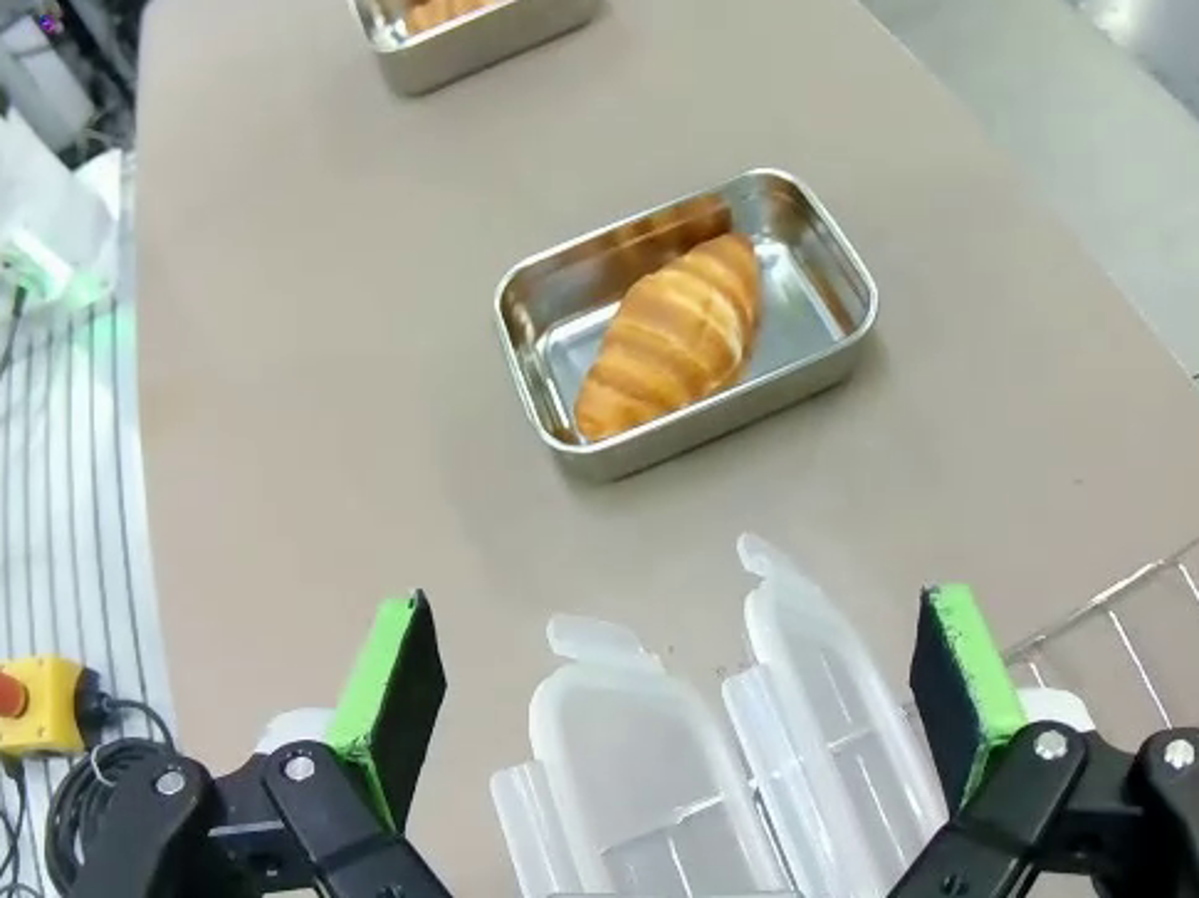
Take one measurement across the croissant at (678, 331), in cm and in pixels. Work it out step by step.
Real size ~ 10.6 cm
Edges: (586, 378), (758, 292)
Size in pixels = sqrt((758 - 586)**2 + (378 - 292)**2) = 192 px
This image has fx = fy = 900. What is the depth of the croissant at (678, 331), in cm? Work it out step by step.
Depth = focal length * real size / size in pixels = 900 * 10.6 / 192 = 49.7 cm
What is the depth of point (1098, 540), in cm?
39.4
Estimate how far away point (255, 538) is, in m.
0.487
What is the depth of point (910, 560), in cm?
41.2
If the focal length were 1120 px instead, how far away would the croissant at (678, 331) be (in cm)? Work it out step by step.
Depth = focal length * real size / size in pixels = 1120 * 10.6 / 192 = 61.8 cm
